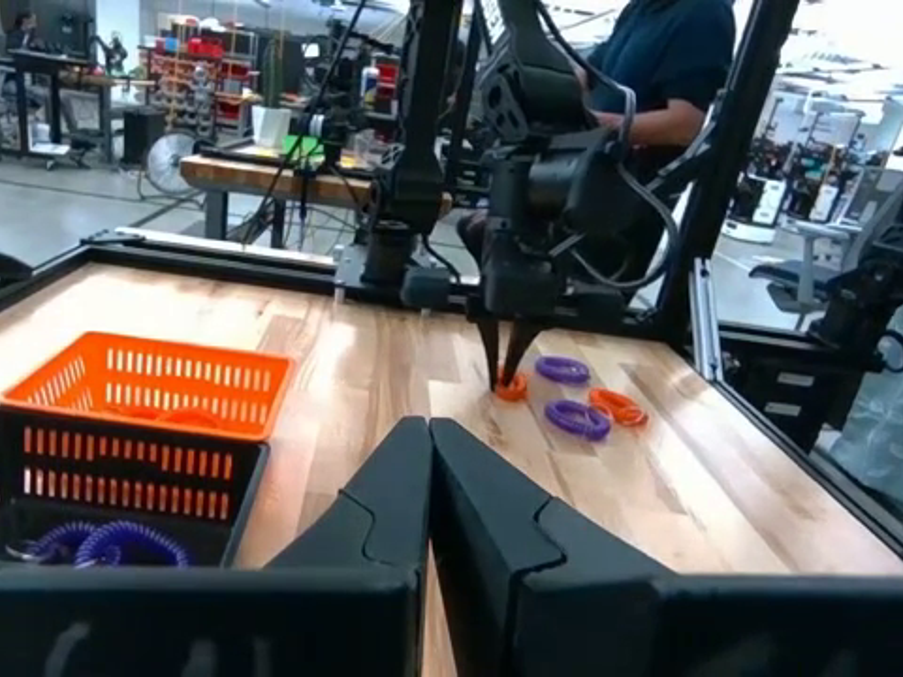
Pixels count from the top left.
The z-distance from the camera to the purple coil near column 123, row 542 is 31 centimetres.
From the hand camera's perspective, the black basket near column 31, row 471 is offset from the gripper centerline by 13 centimetres down.
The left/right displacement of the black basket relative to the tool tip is 21 centimetres to the left.
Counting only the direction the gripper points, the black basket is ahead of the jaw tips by 20 centimetres.
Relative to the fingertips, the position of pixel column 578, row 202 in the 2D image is higher.
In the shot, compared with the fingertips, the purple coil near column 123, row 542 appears lower.
